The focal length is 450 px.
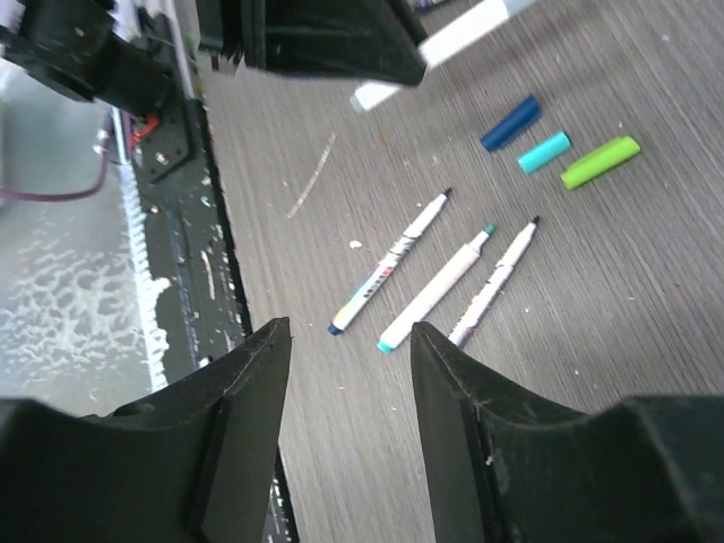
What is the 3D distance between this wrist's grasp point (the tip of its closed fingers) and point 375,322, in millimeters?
176

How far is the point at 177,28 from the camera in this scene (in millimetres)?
490

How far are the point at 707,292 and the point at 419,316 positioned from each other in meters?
0.160

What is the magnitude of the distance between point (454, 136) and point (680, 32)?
137mm

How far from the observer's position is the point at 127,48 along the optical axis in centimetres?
42.5

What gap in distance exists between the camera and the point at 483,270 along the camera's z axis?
0.290 m

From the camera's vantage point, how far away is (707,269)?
0.231 meters

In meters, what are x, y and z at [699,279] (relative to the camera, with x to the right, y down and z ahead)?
(0.182, 0.002, 0.232)

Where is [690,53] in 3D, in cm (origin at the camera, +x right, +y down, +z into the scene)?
(18.8, -12.5, 24.8)

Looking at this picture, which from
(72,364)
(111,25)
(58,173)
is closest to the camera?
(111,25)

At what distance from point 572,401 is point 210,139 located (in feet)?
1.300

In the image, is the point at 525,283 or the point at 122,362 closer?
the point at 525,283

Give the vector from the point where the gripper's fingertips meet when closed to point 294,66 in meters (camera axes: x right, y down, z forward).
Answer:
(-0.027, -0.119, 0.064)

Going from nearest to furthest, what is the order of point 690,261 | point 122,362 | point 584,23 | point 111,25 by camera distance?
point 690,261
point 584,23
point 111,25
point 122,362

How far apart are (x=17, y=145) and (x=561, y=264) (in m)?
0.754

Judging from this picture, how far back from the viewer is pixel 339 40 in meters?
0.207

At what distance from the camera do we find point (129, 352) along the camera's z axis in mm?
456

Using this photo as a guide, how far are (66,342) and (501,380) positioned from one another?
0.566m

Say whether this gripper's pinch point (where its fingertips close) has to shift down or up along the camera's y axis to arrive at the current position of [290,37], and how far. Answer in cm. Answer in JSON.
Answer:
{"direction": "up", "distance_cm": 12.7}

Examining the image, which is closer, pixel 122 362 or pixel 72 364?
pixel 122 362

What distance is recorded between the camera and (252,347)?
11.4 cm

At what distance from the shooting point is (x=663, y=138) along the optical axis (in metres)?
0.249

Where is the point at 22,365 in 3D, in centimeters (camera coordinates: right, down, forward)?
(-42.5, 11.4, 55.9)

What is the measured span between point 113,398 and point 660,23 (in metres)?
0.551

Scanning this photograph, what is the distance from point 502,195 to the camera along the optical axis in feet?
0.952

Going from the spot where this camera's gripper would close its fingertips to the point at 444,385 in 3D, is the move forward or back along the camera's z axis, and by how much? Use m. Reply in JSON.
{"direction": "back", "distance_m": 0.056}

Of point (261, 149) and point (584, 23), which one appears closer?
point (584, 23)
